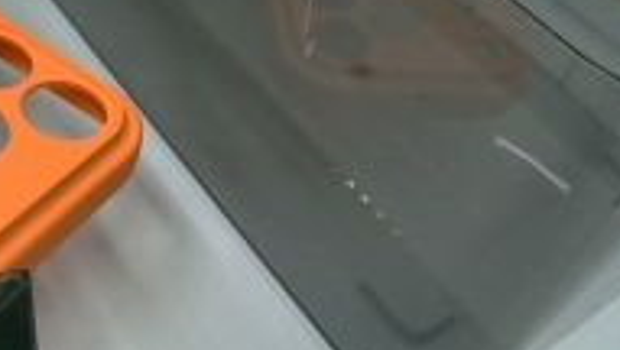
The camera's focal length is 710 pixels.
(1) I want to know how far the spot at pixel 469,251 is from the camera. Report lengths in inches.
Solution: 5 in.
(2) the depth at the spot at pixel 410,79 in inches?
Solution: 5 in.
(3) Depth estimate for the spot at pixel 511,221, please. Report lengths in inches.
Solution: 5 in.
